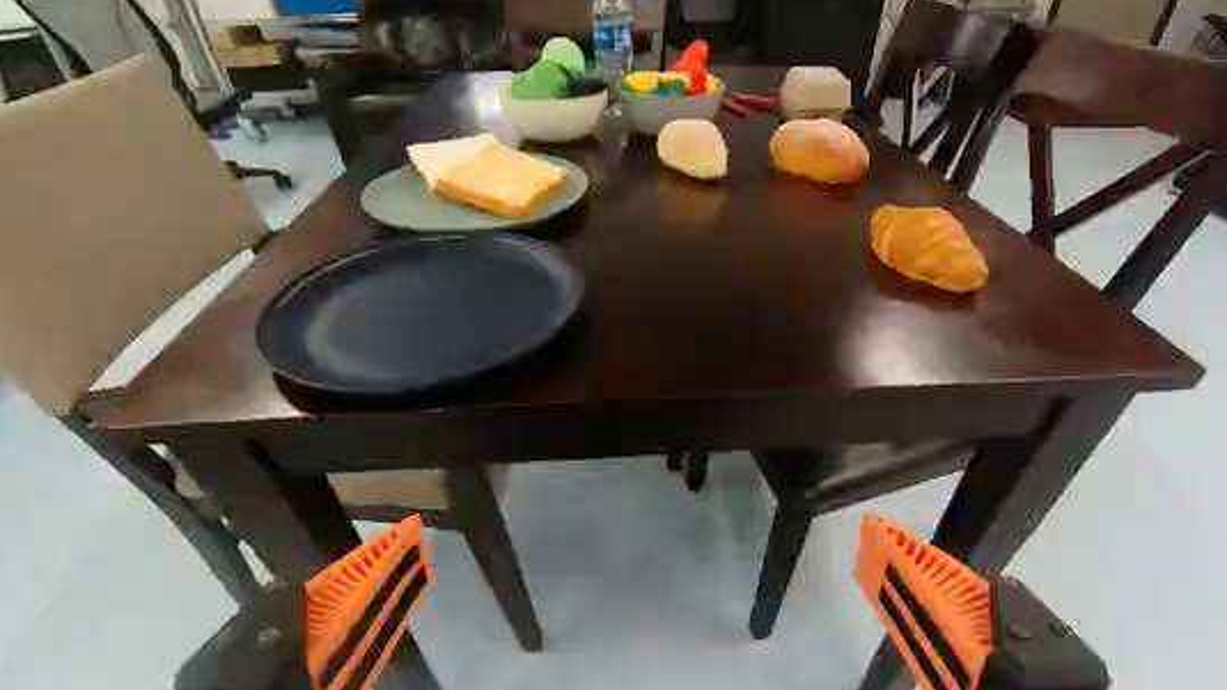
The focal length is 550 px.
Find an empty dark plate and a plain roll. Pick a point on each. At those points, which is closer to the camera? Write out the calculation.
Empty dark plate: at (418, 310), depth ≈ 44.0 cm
Plain roll: at (819, 152), depth ≈ 66.1 cm
Depths: 44.0 < 66.1
Answer: empty dark plate
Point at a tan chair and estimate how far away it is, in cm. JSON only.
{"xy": [60, 218], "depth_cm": 59.6}
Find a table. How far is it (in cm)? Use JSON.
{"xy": [806, 347], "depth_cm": 41.1}
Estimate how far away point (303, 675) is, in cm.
11.5
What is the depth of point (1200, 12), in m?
3.655
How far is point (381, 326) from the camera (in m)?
0.423
